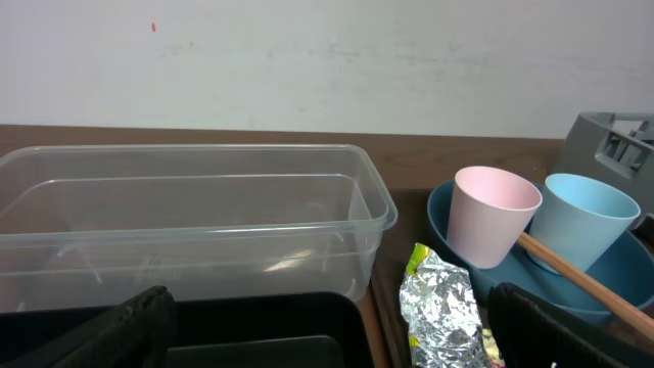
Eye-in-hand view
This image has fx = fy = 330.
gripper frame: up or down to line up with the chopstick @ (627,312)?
The gripper should go down.

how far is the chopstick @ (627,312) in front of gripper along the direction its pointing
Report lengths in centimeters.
Approximately 10 cm.

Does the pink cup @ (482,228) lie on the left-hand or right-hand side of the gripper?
Confirmed: right.

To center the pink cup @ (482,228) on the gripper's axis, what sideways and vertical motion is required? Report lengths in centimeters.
You'd move 14 cm to the right and 9 cm down.

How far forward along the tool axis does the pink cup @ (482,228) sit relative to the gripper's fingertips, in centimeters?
I'd say 18 cm.

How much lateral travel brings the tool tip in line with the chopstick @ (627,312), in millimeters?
It's 210 mm to the right.

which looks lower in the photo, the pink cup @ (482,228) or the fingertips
In the photo, the fingertips appear lower than the pink cup @ (482,228).

